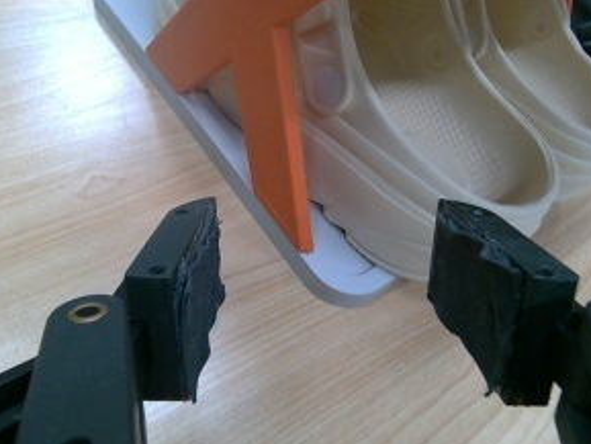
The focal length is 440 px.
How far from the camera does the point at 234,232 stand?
202 mm

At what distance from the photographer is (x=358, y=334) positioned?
7.52 inches

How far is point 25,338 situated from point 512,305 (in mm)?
154

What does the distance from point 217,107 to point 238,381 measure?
137 mm

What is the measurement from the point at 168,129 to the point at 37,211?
0.076 metres

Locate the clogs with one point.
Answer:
(420, 136)

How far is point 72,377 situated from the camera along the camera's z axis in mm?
57

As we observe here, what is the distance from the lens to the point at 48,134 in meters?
0.204

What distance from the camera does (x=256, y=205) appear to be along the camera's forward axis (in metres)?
0.205

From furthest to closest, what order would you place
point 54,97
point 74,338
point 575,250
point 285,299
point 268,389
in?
point 575,250, point 54,97, point 285,299, point 268,389, point 74,338

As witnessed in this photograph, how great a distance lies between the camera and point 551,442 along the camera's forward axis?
0.617ft

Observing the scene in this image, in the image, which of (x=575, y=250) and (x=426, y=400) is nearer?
(x=426, y=400)

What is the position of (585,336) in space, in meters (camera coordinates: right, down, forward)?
(0.044, 0.018, 0.069)

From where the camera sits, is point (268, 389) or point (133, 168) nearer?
point (268, 389)

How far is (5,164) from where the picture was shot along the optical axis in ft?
0.618

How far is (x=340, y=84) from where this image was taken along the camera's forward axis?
6.85 inches

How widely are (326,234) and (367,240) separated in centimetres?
2.0

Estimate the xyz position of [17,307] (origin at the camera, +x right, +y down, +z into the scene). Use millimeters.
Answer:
(-101, 31, 157)
